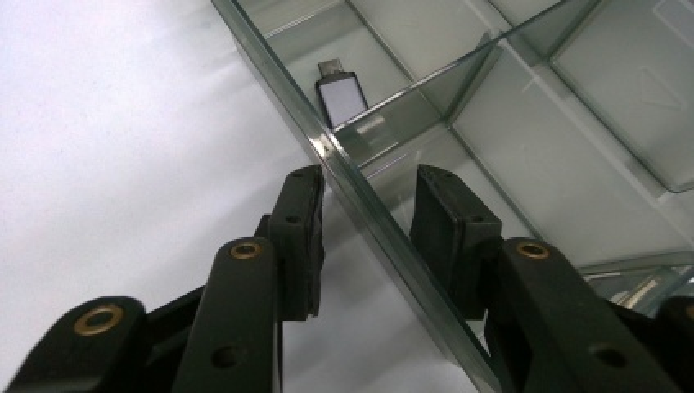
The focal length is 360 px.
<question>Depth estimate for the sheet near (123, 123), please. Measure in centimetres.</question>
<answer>11.8</answer>
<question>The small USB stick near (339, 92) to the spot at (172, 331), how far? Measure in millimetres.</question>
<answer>84</answer>
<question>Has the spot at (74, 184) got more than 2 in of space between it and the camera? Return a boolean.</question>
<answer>true</answer>
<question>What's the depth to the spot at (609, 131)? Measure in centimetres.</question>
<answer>12.5</answer>
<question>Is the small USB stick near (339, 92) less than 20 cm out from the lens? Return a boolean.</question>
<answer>true</answer>
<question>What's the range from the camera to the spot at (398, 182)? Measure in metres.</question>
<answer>0.115</answer>
